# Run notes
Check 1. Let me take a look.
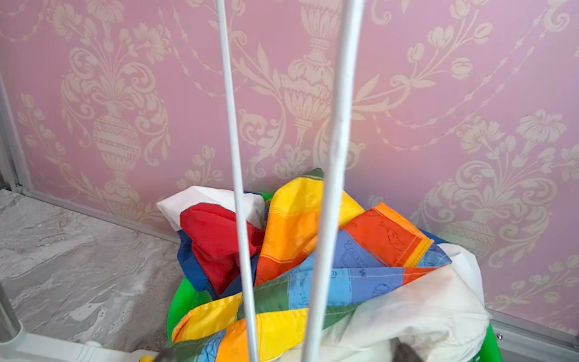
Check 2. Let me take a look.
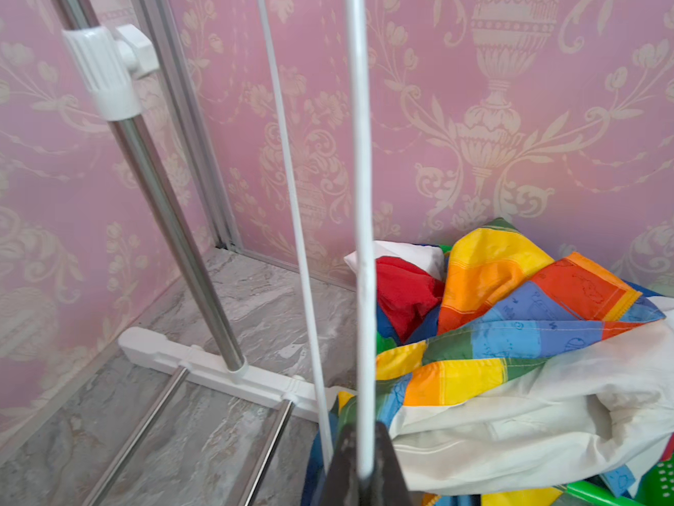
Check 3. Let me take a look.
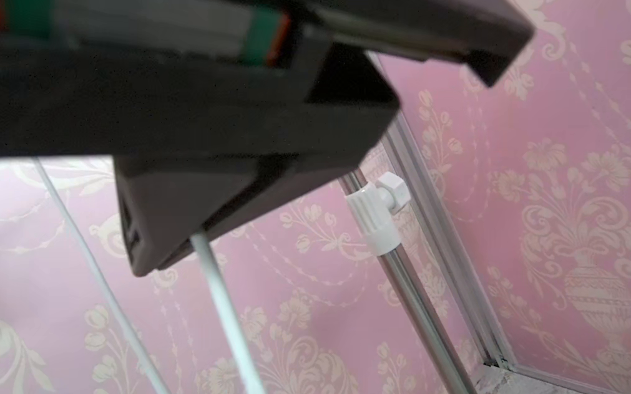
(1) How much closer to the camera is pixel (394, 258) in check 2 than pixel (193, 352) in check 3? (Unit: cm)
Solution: 8.7 centimeters.
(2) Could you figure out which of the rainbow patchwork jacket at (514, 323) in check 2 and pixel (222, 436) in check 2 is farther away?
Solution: Pixel (222, 436) in check 2.
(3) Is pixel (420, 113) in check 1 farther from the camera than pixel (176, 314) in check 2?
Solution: No.
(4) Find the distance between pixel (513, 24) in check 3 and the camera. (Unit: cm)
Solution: 7.7 centimeters.
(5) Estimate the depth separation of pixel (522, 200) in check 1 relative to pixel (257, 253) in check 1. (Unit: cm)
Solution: 8.2 centimeters.
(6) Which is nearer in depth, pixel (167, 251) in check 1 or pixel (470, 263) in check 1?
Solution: Pixel (470, 263) in check 1.
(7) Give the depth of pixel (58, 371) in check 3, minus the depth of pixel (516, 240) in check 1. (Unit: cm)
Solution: -7.2 centimeters.
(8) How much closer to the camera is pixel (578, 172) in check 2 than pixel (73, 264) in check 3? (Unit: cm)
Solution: 6.6 centimeters.
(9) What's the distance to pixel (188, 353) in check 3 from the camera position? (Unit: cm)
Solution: 49.4 centimeters.
